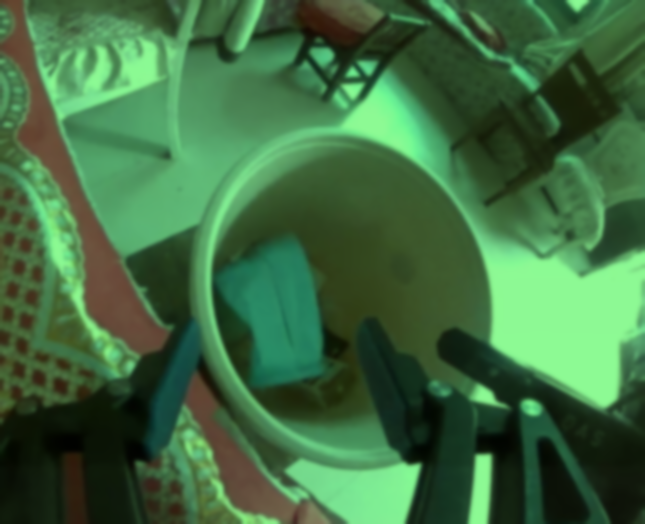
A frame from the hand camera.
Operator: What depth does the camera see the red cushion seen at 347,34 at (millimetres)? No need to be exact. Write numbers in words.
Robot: Nine hundred ninety-six millimetres
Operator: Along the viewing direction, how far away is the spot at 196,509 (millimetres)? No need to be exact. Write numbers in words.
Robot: One hundred one millimetres
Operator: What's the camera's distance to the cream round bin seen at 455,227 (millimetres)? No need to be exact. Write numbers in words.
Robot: Three hundred eleven millimetres
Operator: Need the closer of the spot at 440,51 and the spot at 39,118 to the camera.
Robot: The spot at 39,118
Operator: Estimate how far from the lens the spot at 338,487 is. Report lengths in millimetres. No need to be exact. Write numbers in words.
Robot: Eight hundred thirty-two millimetres
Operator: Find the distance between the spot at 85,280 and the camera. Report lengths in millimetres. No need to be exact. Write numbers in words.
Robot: One hundred sixteen millimetres
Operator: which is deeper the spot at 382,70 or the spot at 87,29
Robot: The spot at 382,70
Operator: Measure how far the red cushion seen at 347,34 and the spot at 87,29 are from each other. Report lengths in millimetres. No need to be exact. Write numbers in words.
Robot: Eight hundred eighty-four millimetres
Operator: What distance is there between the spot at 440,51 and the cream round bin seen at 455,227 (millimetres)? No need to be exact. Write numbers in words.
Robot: One thousand nine hundred thirty-eight millimetres
